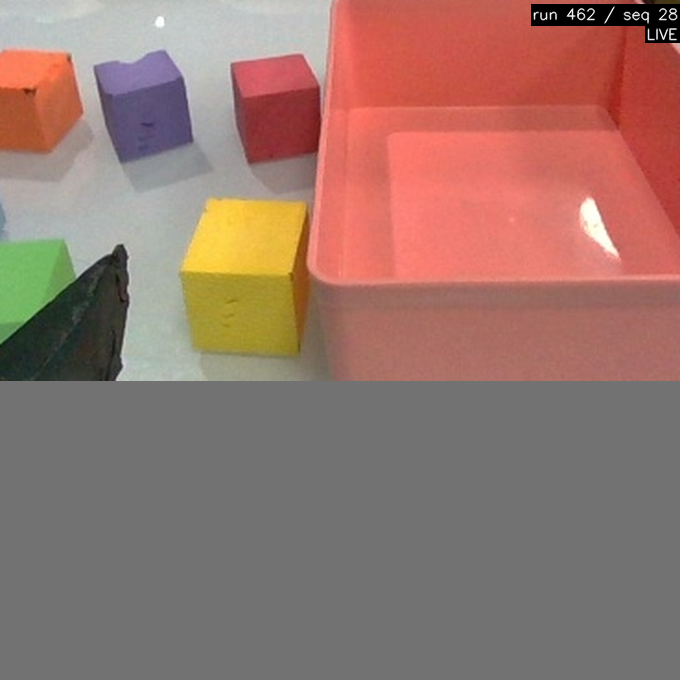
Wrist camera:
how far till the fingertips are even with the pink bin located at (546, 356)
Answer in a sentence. Counting only the direction the gripper points, the pink bin located at (546, 356) is ahead of the jaw tips by 158 mm.
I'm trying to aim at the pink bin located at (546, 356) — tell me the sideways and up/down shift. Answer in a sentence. In its own frame, the gripper should go toward the pink bin located at (546, 356) by 86 mm right and 204 mm down.
